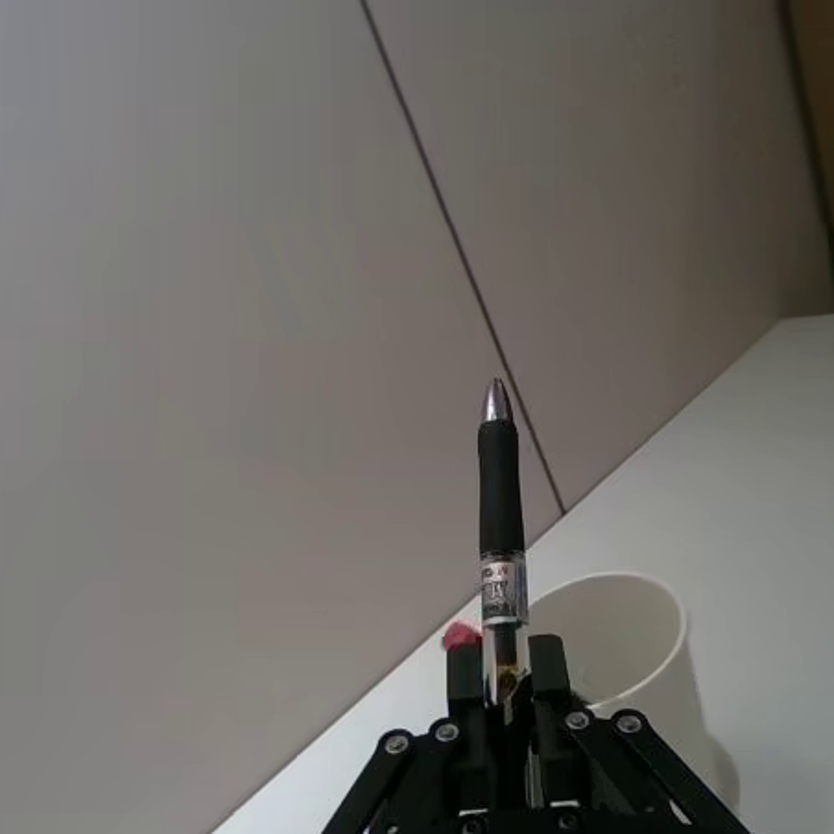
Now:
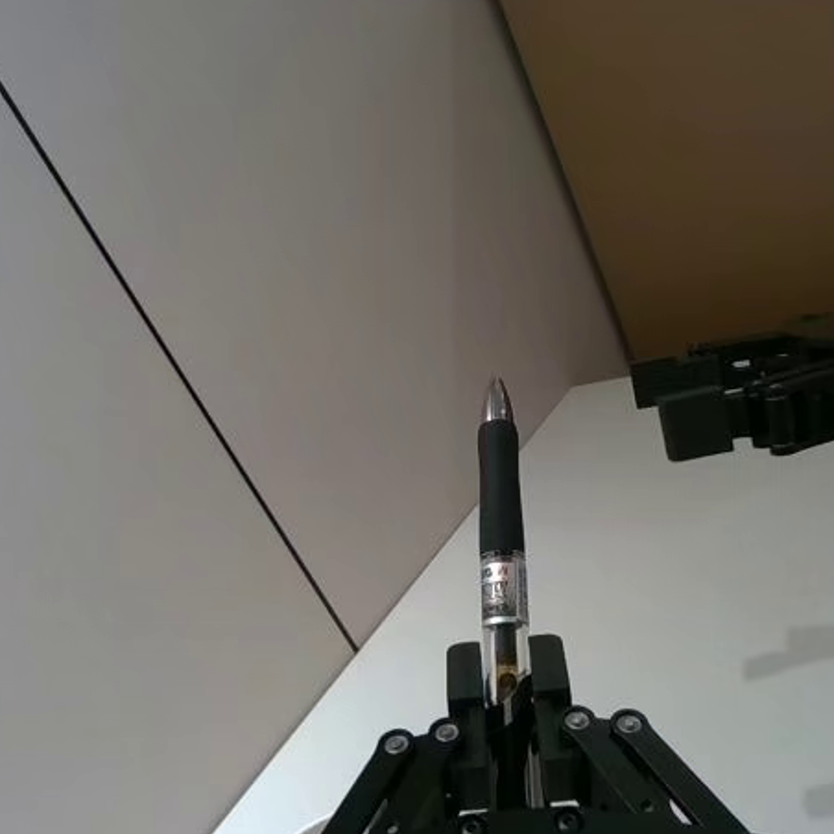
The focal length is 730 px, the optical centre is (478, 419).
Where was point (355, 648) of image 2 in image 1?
[554, 517]
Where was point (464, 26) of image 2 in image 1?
out of view
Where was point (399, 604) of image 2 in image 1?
[595, 488]
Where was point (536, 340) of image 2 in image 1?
[744, 274]
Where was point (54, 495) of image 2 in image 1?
[355, 339]
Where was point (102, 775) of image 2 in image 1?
[366, 564]
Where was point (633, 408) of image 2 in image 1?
out of view
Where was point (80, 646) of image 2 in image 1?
[361, 461]
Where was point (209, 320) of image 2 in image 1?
[476, 215]
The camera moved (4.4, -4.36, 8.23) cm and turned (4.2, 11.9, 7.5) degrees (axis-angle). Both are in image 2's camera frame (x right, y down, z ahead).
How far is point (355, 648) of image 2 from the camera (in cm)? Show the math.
Match in image 1: (554, 517)
Lens distortion: small
Corrected for the turn = (554, 517) rotated by (-4.2, -11.9, -7.5) degrees = (418, 571)
Parallax in y = 571 − 648 = -77 px
Pixels from centre = 571 − 419 = 152 px
Depth = (focal length × move down − pixels from centre × move ahead) ÷ parallax = (730 × (-4.36) − 152 × 8.23) ÷ (-77) = (-3182.8 − 1250.96) ÷ (-77) = -4433.76 ÷ (-77) = 57.6 cm
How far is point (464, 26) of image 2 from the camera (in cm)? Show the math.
Match in image 1: out of view, so can't triangulate
Estimated depth ≈ 76.9 cm
